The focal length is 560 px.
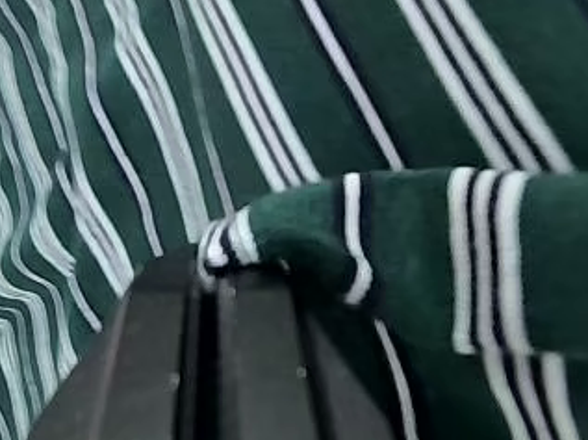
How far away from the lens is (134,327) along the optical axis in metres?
0.068

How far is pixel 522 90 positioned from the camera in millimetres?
94

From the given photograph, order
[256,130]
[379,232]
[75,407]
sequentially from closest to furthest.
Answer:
1. [75,407]
2. [379,232]
3. [256,130]

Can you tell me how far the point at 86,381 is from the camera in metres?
0.062

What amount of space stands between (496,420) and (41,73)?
6.96 inches

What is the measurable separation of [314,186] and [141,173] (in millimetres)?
67

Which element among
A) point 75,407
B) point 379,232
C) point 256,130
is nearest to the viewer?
point 75,407

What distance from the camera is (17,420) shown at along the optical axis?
0.185m

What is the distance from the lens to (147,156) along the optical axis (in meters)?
0.143

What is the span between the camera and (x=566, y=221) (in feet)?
0.241

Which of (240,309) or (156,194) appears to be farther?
(156,194)

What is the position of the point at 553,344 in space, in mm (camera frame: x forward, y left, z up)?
(76, -31, -15)

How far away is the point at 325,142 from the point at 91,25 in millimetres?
101

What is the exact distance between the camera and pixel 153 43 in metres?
0.146

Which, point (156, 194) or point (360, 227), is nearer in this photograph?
point (360, 227)

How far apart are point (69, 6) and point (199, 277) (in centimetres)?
13.7

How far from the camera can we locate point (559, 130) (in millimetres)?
97

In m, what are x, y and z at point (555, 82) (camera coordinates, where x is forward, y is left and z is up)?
(0.093, -0.039, 0.021)

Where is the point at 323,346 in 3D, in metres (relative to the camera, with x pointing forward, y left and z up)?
(0.068, -0.003, -0.015)

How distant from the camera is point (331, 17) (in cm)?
11.3

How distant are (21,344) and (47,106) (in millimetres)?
85

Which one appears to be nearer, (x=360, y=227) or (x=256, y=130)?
(x=360, y=227)

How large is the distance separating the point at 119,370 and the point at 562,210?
0.183 feet
